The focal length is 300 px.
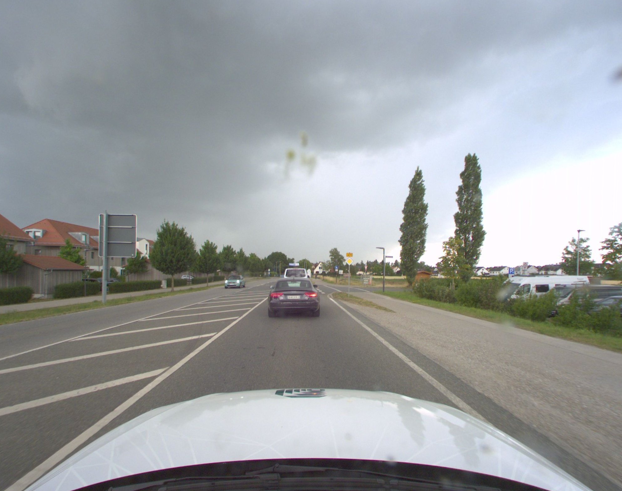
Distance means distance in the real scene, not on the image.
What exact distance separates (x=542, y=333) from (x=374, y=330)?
5.20 m

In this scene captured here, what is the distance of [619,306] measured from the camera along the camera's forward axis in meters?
11.4

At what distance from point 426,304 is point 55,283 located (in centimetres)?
2955

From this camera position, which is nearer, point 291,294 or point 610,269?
point 291,294

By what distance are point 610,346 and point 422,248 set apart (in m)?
33.0

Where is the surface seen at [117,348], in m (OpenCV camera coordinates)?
(-4.11, 2.16, 6.09)

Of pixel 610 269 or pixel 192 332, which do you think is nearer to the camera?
pixel 192 332

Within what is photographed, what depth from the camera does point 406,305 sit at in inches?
654

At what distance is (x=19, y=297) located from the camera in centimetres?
2006

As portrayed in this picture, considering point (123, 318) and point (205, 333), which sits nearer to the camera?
point (205, 333)

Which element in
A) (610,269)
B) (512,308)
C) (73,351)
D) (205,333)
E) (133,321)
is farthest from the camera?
(512,308)

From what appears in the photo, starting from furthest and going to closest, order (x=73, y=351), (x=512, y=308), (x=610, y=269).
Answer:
1. (x=512, y=308)
2. (x=610, y=269)
3. (x=73, y=351)

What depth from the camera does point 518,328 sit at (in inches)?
393

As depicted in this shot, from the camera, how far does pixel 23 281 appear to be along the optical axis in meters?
24.0

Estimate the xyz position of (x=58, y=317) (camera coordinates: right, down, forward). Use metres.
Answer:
(-9.66, 2.68, 10.94)

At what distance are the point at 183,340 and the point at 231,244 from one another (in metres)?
51.0

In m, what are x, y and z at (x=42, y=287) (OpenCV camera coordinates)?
(-22.44, 3.40, 24.04)

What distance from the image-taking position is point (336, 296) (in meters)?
19.3

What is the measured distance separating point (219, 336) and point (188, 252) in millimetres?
26565

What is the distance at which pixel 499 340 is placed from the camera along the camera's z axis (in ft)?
25.4

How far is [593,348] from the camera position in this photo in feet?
23.7

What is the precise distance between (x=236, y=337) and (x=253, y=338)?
0.43 meters

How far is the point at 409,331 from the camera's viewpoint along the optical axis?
821cm
